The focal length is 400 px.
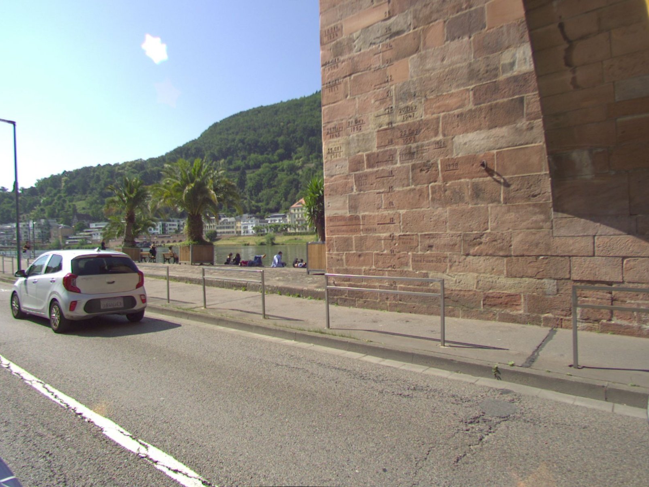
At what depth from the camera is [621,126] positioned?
5.43 meters

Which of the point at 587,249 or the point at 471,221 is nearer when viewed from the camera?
the point at 587,249

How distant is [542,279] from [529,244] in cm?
55

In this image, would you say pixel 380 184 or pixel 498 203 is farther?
pixel 380 184

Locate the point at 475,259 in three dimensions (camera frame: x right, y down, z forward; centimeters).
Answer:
(254, 27, 706)

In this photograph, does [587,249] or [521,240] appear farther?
[521,240]

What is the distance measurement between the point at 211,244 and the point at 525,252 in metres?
16.4

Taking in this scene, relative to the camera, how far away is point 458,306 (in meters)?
7.24

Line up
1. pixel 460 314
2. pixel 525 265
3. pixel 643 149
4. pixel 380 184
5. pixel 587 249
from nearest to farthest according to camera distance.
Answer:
pixel 643 149 < pixel 587 249 < pixel 525 265 < pixel 460 314 < pixel 380 184

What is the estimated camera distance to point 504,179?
6760mm

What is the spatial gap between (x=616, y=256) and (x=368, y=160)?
14.2 feet

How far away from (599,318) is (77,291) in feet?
26.7

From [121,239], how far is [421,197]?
3078 centimetres

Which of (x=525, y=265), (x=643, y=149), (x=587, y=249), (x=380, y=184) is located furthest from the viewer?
(x=380, y=184)

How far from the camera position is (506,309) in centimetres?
680

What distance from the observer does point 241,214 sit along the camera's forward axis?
2126cm

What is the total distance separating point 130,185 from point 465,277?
25.3 meters

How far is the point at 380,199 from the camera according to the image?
8.14 m

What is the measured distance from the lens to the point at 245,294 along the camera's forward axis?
11.4 metres

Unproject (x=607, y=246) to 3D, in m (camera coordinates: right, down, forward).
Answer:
(3.98, 0.04, 6.02)

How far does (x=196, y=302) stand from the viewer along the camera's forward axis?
10.3m

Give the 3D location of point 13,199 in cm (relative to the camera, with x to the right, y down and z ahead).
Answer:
(-1485, -207, 1832)

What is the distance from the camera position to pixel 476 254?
707 centimetres
